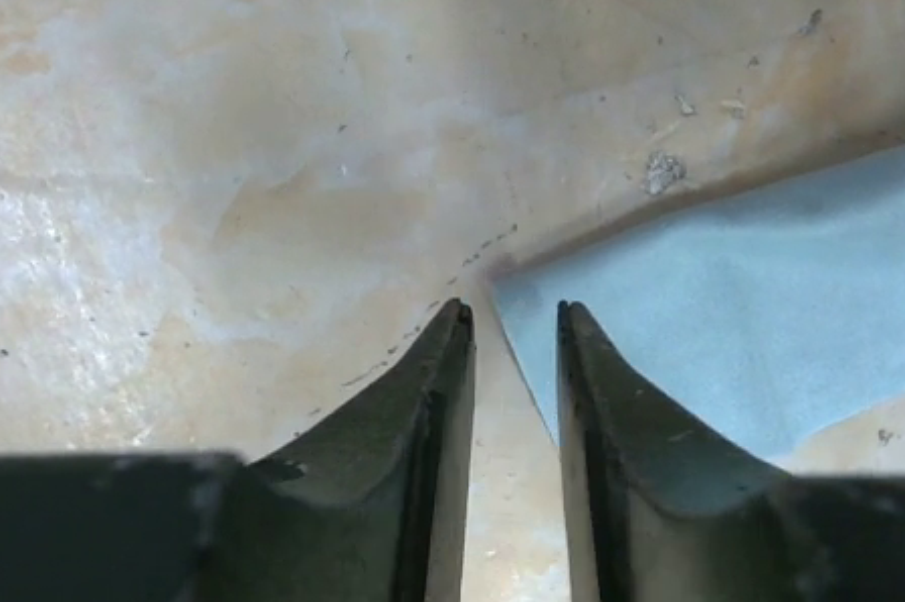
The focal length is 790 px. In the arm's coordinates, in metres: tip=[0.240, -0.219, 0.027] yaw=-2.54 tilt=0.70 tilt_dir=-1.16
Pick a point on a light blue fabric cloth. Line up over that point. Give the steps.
Light blue fabric cloth: pixel (786, 306)
Going straight down, the gripper lands at: (505, 299)
Error right in the picture ~ 0.064 m
Error up in the picture ~ -0.005 m
Picture right, in the arm's axes = (cos(yaw), sin(yaw)) = (cos(-2.54), sin(-2.54)) = (-0.824, -0.566)
Picture up, in the arm's axes = (-sin(yaw), cos(yaw)) = (0.566, -0.824)
Move = error right * picture right + error up * picture up = 0.064 * (-0.824, -0.566) + (-0.005) * (0.566, -0.824) = (-0.056, -0.032) m
Goal = tip + move = (0.240, -0.219) + (-0.056, -0.032) = (0.184, -0.251) m
Distance to move = sqrt((-0.056)**2 + (-0.032)**2) = 0.064 m
Lined up already (within 0.02 m)? 0.064 >= 0.02, so no
